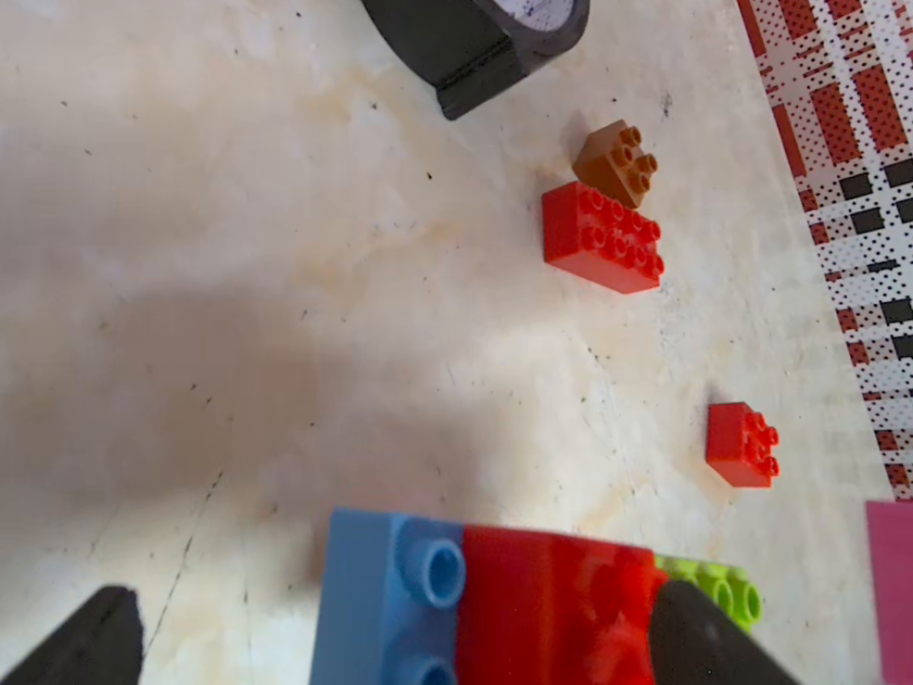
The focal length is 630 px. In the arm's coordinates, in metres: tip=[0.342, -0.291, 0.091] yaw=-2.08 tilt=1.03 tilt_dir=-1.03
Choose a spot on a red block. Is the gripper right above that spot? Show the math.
Red block: at (553, 638)
Where the gripper would land: (367, 612)
Error right in the picture ≈ 0.021 m
Error up in the picture ≈ -0.003 m
Picture right, in the arm's axes = (cos(yaw), sin(yaw)) = (cos(-2.08), sin(-2.08)) = (-0.487, -0.873)
Picture up, in the arm's axes = (-sin(yaw), cos(yaw)) = (0.873, -0.487)
Move = error right × picture right + error up × picture up = 0.021 × (-0.487, -0.873) + (-0.003) × (0.873, -0.487) = (-0.013, -0.017) m
Target = tip + move = (0.342, -0.291) + (-0.013, -0.017) = (0.329, -0.308) m
Length of the move = √((-0.013)² + (-0.017)²) = 0.021 m
Lined up (within 0.02 m)? 0.021 ≥ 0.02, so no
